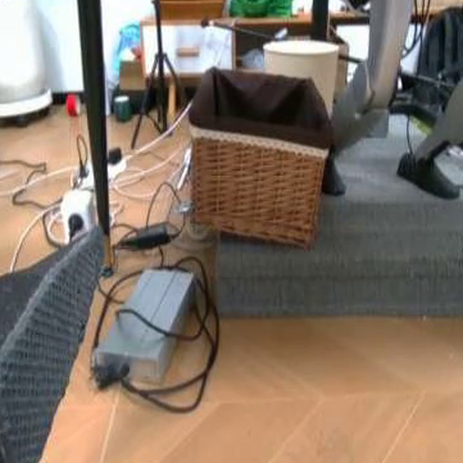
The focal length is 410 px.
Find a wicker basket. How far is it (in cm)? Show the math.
Position in the image: (255, 184)
Edges: (193, 171), (320, 199)
Size in pixels = √((320 − 193)² + (199 − 171)²) = 130 px
Actual size ≈ 28.5 cm
Depth = focal length × actual size ÷ size in pixels = 410 × 28.5 ÷ 130 = 89.9 cm
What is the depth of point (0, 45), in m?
2.012
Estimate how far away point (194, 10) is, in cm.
210.3
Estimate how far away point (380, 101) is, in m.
0.976
